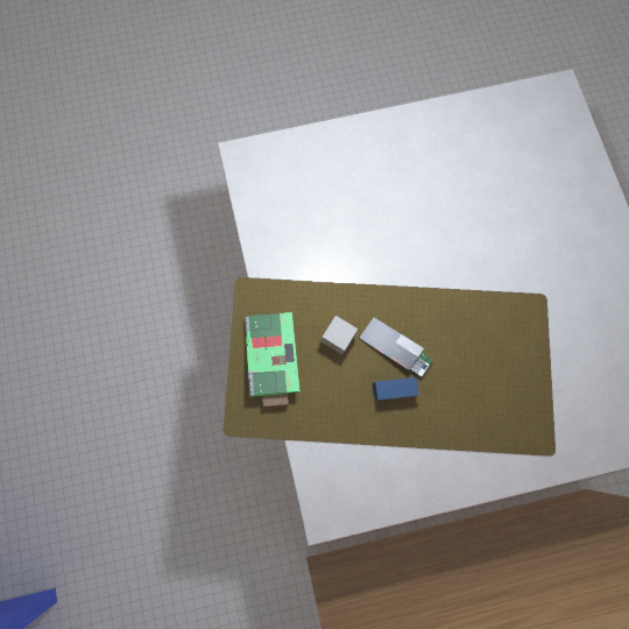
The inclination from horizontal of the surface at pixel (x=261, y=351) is 10 degrees.
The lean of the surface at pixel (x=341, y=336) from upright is 90 degrees.
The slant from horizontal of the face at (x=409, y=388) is 0 degrees.
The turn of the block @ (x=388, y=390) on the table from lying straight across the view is 7 degrees.
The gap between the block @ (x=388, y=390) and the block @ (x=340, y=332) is 0.09m.
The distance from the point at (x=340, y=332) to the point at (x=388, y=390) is 0.15m.
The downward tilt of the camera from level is 77 degrees.
